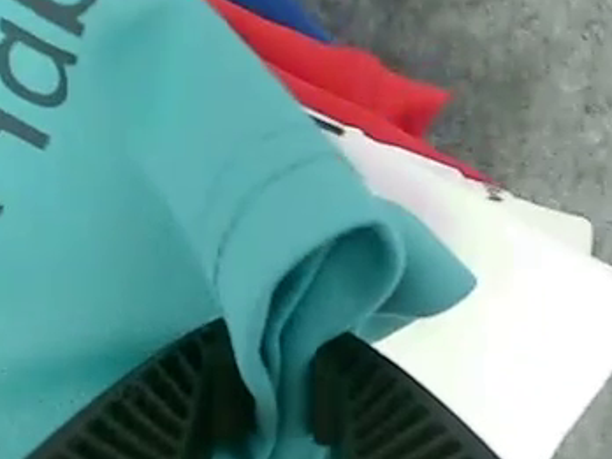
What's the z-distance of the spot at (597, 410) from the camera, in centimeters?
23.9

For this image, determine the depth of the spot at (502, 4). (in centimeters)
22.6

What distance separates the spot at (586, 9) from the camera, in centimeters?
23.0

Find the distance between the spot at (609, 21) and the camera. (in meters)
0.231

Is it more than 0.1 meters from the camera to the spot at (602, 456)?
yes

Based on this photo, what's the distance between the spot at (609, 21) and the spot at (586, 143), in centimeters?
3.6

